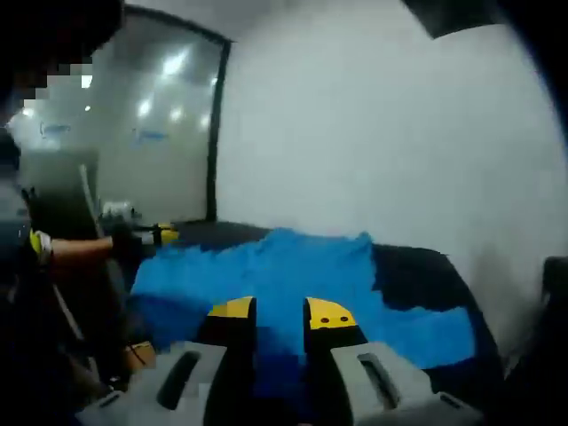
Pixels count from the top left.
**Which has the larger distance to the camera, point x=199, y=318 or point x=234, y=100?
[A] point x=199, y=318 [B] point x=234, y=100**
[B]

**I'm trying to tell which is farther from the camera, point x=248, y=111 or point x=303, y=206.
[A] point x=303, y=206 [B] point x=248, y=111**
[B]

**What's the camera depth reading for point x=358, y=240?
[A] 45.9 in [B] 21.8 in [C] 96.7 in**
[B]

**Distance of point x=135, y=207 from the lens?
[A] 60.3 in [B] 222.1 in [C] 115.7 in [D] 31.4 in**
[D]

